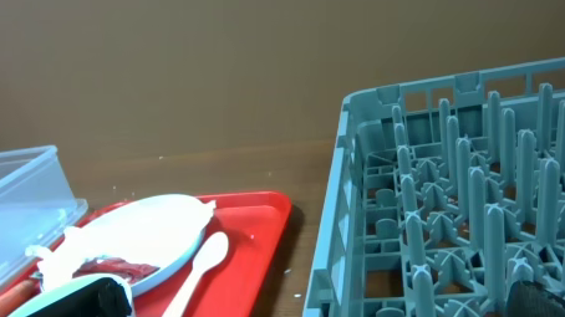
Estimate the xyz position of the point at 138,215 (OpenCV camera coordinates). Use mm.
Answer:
(-183, 73, 535)

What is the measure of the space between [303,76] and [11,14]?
494mm

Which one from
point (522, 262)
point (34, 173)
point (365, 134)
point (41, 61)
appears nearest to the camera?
point (522, 262)

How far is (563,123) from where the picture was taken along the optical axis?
0.37m

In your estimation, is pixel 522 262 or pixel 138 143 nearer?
pixel 522 262

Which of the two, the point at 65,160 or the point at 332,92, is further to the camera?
the point at 65,160

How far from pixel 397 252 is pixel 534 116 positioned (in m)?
0.23

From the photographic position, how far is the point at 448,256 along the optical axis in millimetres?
304

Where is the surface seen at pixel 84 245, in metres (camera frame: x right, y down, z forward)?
(-0.222, 0.098, 0.473)

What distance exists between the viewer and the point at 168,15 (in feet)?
2.02

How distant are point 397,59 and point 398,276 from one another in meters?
0.32

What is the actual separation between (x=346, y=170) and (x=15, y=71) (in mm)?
675

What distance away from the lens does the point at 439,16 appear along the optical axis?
510 mm

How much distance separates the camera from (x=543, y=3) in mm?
468

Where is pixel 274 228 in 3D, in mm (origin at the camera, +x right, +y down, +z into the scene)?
(-8, 78, 456)

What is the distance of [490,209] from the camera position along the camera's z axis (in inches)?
9.92

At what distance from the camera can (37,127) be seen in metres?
0.80

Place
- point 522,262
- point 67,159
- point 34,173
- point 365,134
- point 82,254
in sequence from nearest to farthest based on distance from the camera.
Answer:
point 522,262 → point 82,254 → point 365,134 → point 34,173 → point 67,159

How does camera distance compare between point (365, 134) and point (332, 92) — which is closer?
point (365, 134)

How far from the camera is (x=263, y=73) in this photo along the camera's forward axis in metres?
0.62

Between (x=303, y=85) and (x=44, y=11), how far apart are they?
0.43 metres

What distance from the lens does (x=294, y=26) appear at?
0.57 m

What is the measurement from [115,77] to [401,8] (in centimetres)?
47.4
